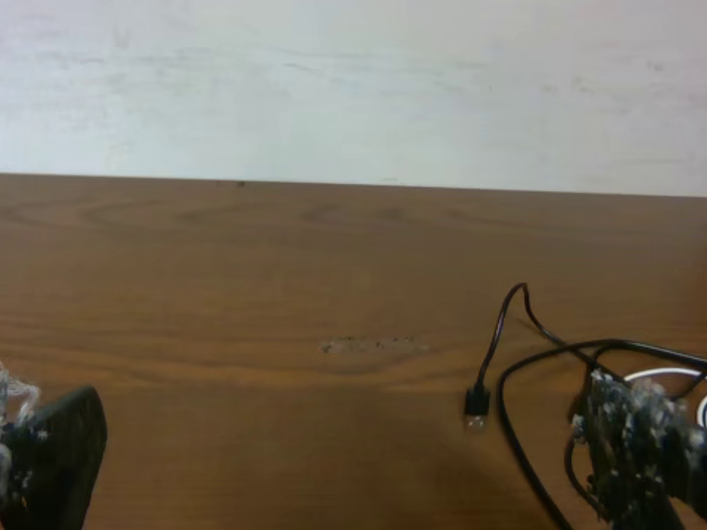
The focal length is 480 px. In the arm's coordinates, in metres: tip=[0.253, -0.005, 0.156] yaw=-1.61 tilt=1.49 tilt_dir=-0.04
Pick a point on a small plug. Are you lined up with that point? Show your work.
Small plug: at (477, 408)
Where the gripper would land if lowered vertically: below the image
Error right in the image ≈ 0.098 m
Error up in the image ≈ 0.162 m
Image right, in the arm's axes = (cos(yaw), sin(yaw)) = (cos(-1.61), sin(-1.61)) = (-0.039, -0.999)
Image up, in the arm's axes = (-sin(yaw), cos(yaw)) = (0.999, -0.039)
Move = error right × image right + error up × image up = 0.098 × (-0.039, -0.999) + 0.162 × (0.999, -0.039) = (0.158, -0.104) m
Goal = tip + move = (0.253, -0.005) + (0.158, -0.104) = (0.411, -0.109) m
Distance to move = √(0.158² + (-0.104)²) = 0.189 m
Lined up (within 0.02 m)? 0.189 ≥ 0.02, so no
